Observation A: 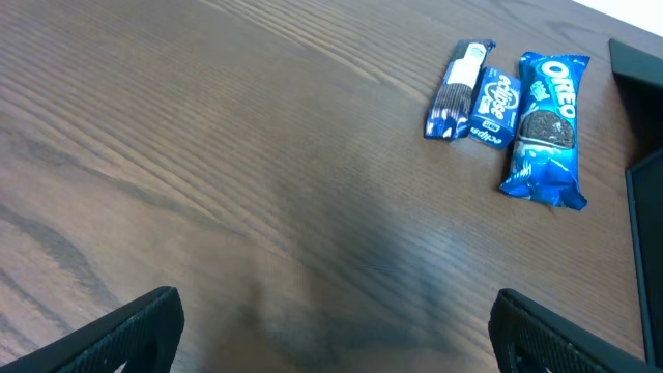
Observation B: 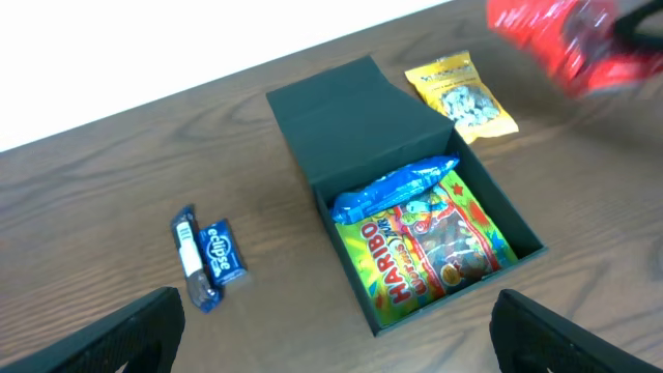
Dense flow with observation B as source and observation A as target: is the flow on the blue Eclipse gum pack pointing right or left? Right.
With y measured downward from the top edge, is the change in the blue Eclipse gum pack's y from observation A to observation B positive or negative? Positive.
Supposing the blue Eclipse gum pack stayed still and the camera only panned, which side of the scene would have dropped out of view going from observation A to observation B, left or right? Left.
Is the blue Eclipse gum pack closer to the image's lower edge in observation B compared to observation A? Yes.
